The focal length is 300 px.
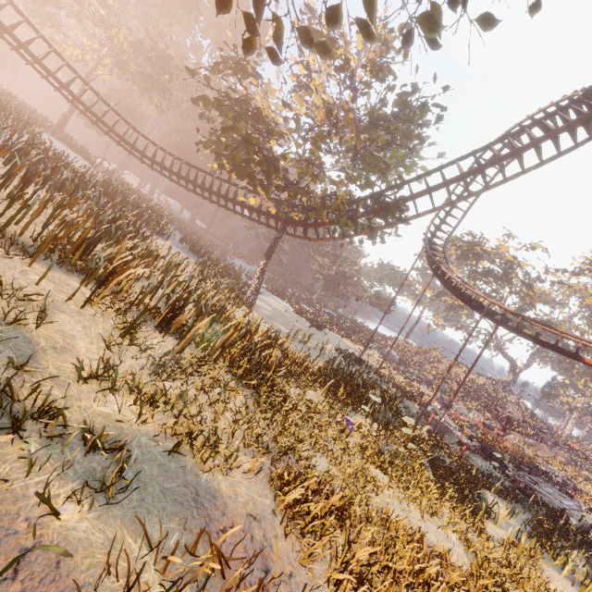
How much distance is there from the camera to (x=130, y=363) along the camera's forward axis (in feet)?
17.9

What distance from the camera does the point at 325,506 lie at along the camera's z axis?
17.7 ft

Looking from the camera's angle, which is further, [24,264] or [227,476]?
[24,264]

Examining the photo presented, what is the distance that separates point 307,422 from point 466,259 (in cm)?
4671

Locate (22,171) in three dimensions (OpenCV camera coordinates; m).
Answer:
(-10.49, -4.77, 11.36)

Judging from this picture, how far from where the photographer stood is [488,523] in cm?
1353

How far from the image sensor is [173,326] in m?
7.66

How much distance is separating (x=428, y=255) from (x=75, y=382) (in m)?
25.8

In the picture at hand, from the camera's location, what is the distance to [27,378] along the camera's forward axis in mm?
3582

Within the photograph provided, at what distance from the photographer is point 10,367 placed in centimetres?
356

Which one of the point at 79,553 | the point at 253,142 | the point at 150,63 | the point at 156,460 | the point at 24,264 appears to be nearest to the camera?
the point at 79,553

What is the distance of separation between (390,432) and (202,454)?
1063 centimetres

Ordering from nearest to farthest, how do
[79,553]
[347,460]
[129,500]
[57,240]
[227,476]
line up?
[79,553] < [129,500] < [227,476] < [57,240] < [347,460]

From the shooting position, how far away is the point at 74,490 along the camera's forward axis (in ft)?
8.66

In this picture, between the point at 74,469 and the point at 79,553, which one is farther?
the point at 74,469

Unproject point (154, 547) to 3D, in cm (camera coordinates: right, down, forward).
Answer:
(-137, 242, 286)

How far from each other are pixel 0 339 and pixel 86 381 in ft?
3.74

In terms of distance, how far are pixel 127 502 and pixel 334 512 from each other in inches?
148

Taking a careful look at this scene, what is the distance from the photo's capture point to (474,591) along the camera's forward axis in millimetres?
6188

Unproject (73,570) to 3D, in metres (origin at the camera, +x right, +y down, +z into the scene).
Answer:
(-1.72, 2.13, 2.29)

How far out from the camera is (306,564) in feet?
13.0

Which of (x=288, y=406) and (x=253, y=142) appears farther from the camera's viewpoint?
(x=253, y=142)

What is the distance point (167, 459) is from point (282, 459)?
2370 millimetres
